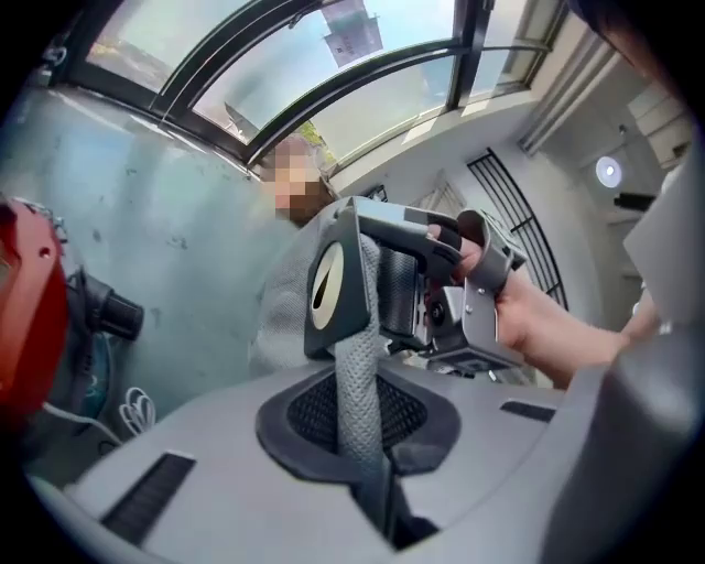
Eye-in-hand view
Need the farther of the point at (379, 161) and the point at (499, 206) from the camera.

The point at (499, 206).

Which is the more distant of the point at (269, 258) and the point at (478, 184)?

The point at (478, 184).

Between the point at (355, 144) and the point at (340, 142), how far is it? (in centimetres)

Roughly 21cm.

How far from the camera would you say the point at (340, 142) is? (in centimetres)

Roughly 156cm.

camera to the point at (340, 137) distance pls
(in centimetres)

Roughly 148cm.

